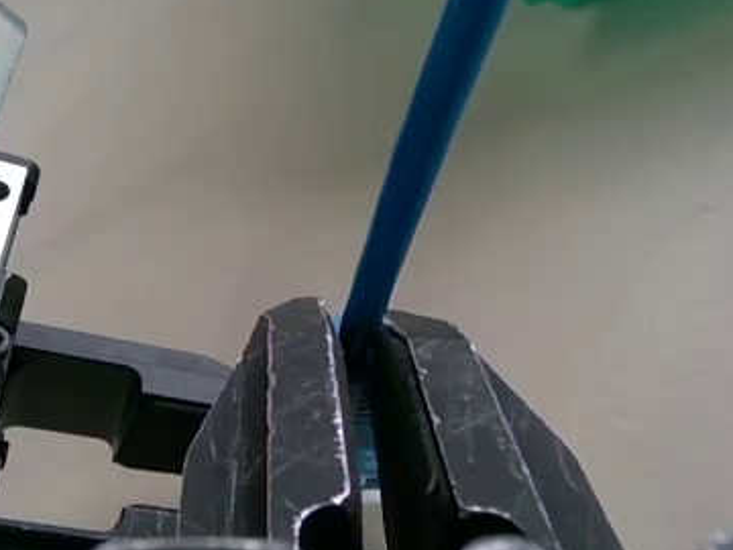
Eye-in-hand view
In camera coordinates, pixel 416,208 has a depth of 0.08 metres.
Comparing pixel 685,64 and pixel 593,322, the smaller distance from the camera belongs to pixel 593,322.
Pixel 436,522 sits 0.07 metres from the camera.
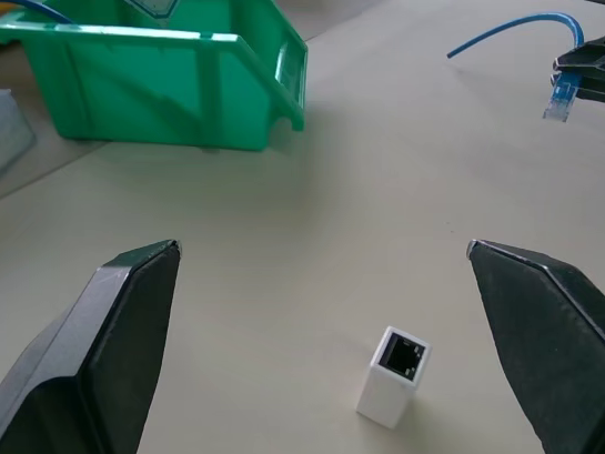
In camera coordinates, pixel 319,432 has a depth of 0.16 metres.
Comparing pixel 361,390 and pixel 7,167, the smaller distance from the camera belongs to pixel 361,390.
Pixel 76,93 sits 0.27 metres from the camera.
